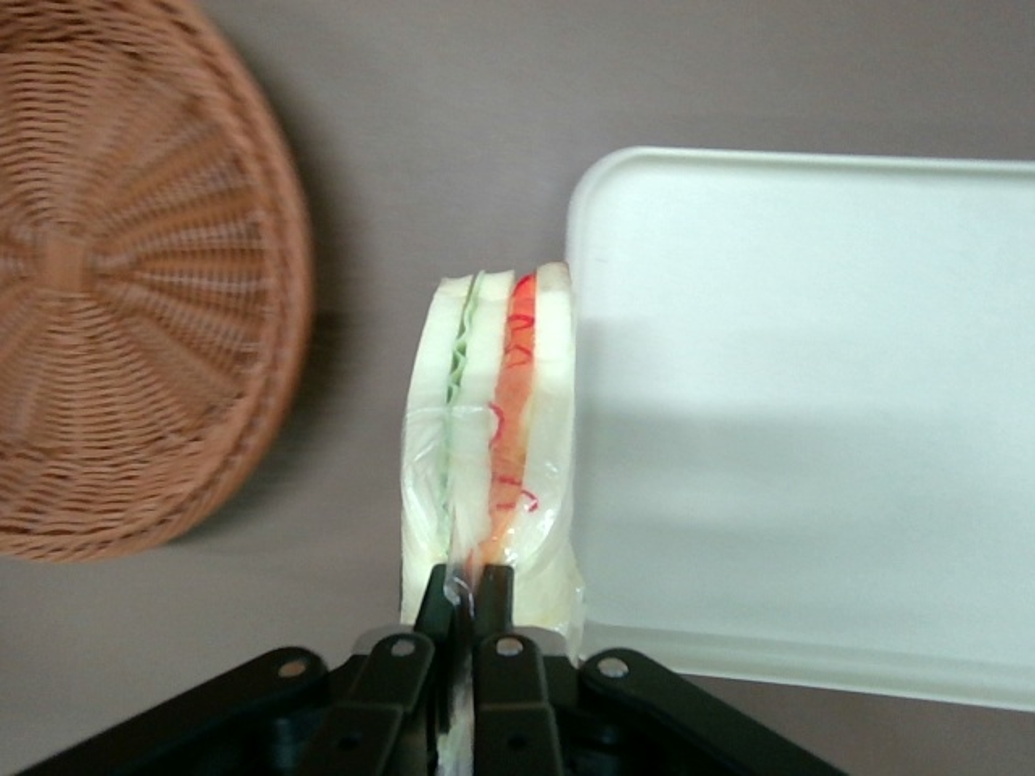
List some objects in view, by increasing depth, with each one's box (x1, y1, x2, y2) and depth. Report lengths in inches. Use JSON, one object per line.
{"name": "white plastic tray", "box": [569, 149, 1035, 710], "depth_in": 12.2}
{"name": "brown wicker basket", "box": [0, 0, 312, 561], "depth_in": 12.6}

